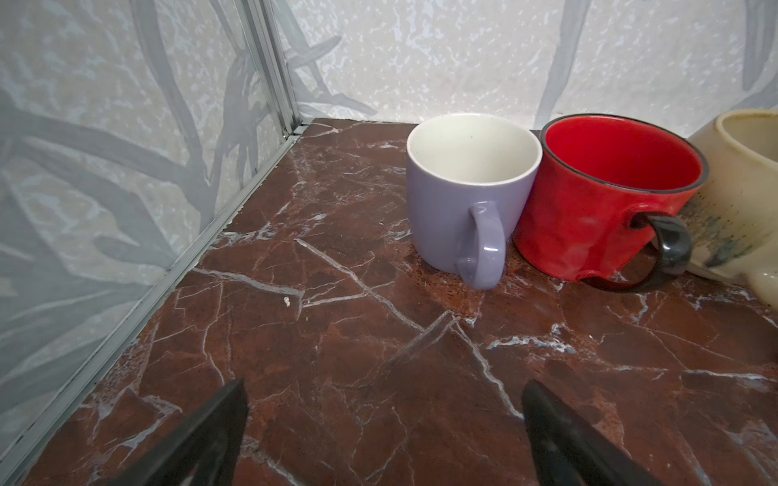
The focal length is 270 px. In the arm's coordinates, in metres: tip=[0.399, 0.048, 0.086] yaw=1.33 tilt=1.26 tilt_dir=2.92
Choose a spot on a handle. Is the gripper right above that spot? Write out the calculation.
Handle: at (482, 248)
Where the gripper would land: (393, 449)
Error right in the picture ≈ 0.052 m
Error up in the picture ≈ 0.070 m
Picture right, in the arm's axes = (cos(yaw), sin(yaw)) = (cos(1.33), sin(1.33)) = (0.238, 0.971)
Picture up, in the arm's axes = (-sin(yaw), cos(yaw)) = (-0.971, 0.238)
Move = error right × picture right + error up × picture up = 0.052 × (0.238, 0.971) + 0.070 × (-0.971, 0.238) = (-0.056, 0.067) m
Target = tip + move = (0.399, 0.048) + (-0.056, 0.067) = (0.343, 0.115) m
Distance to move = √((-0.056)² + 0.067²) = 0.087 m
Lined up (within 0.02 m)? 0.087 ≥ 0.02, so no
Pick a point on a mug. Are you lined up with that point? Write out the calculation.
Mug: at (474, 156)
Where the gripper would land: (393, 449)
Error right in the picture ≈ 0.070 m
Error up in the picture ≈ 0.164 m
Picture right, in the arm's axes = (cos(yaw), sin(yaw)) = (cos(1.33), sin(1.33)) = (0.238, 0.971)
Picture up, in the arm's axes = (-sin(yaw), cos(yaw)) = (-0.971, 0.238)
Move = error right × picture right + error up × picture up = 0.070 × (0.238, 0.971) + 0.164 × (-0.971, 0.238) = (-0.143, 0.107) m
Target = tip + move = (0.399, 0.048) + (-0.143, 0.107) = (0.256, 0.155) m
Distance to move = √((-0.143)² + 0.107²) = 0.179 m
Lined up (within 0.02 m)? 0.179 ≥ 0.02, so no
